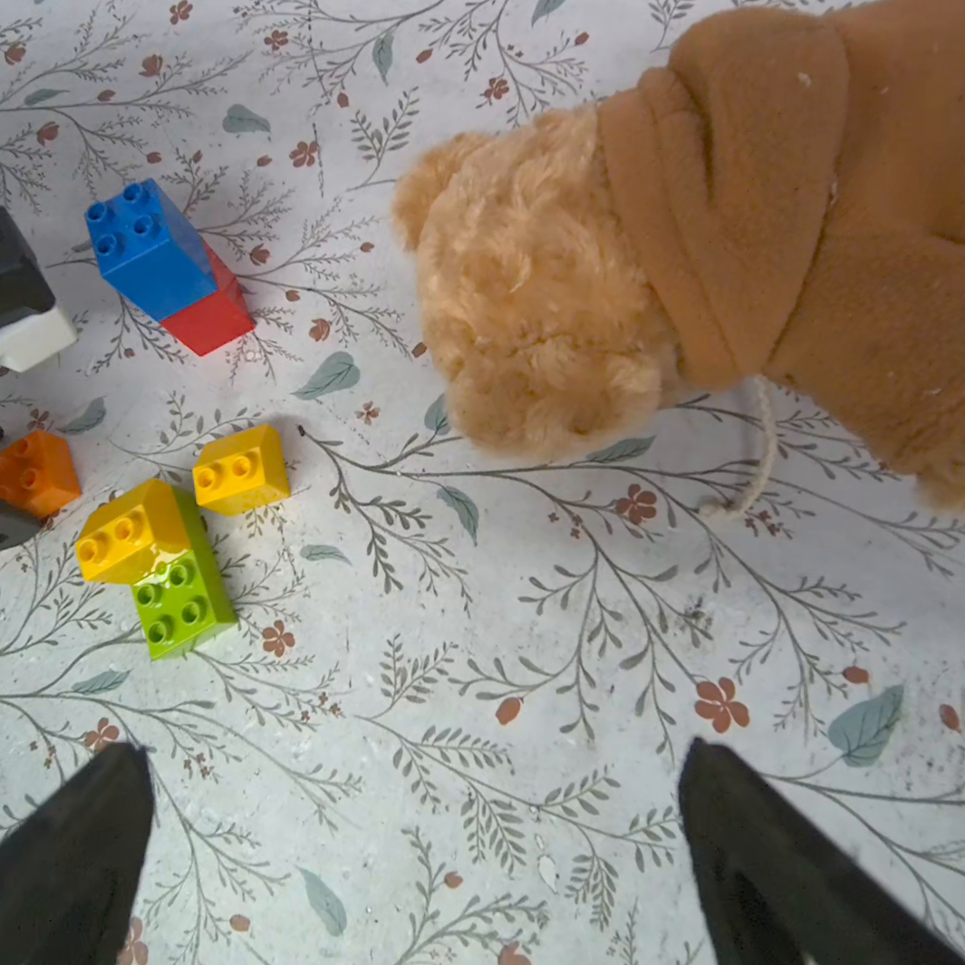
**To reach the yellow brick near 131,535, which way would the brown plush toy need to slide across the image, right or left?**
left

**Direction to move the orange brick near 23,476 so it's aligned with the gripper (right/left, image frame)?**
right

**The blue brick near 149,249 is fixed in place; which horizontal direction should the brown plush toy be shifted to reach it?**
left

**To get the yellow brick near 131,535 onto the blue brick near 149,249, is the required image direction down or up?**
up

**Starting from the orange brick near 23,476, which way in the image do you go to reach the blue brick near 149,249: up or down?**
up

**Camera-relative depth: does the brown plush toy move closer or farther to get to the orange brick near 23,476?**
farther

